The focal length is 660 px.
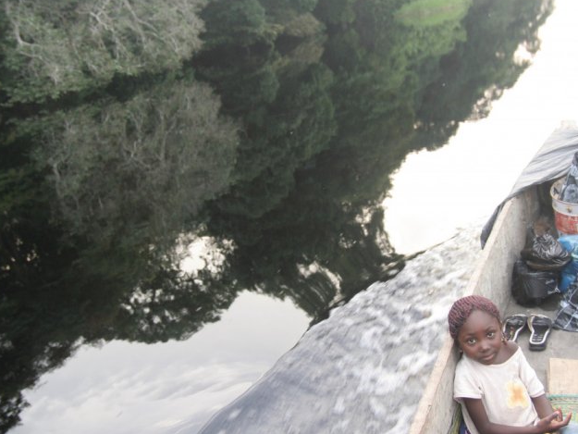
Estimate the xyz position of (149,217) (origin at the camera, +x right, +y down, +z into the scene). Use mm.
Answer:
(-2455, 18, 11577)

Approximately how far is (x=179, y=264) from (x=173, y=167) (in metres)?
4.04

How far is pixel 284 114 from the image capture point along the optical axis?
18.5 metres

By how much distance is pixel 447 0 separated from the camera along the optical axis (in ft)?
131

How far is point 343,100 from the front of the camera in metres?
20.2

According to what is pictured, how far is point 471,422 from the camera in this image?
374cm

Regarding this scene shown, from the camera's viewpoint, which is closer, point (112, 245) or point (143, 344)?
point (143, 344)

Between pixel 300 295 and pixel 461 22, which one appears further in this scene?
pixel 461 22

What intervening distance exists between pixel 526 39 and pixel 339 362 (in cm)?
3118

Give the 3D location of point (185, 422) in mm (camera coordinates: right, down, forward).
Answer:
(-1002, 1987, 6338)

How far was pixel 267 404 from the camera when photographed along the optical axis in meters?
6.09

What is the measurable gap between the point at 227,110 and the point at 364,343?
1307 cm

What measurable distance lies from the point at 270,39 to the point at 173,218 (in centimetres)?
1907

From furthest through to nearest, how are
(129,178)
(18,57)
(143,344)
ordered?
(18,57), (129,178), (143,344)

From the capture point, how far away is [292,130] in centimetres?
1705

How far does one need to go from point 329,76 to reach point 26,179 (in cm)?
1254

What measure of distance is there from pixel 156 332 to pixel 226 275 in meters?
1.79

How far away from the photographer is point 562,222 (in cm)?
658

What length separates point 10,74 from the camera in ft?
59.2

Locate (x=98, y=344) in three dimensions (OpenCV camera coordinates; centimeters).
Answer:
(-240, 161, 830)

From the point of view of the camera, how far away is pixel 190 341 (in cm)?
817

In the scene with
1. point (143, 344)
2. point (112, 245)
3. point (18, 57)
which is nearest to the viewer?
point (143, 344)

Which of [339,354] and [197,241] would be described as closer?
[339,354]
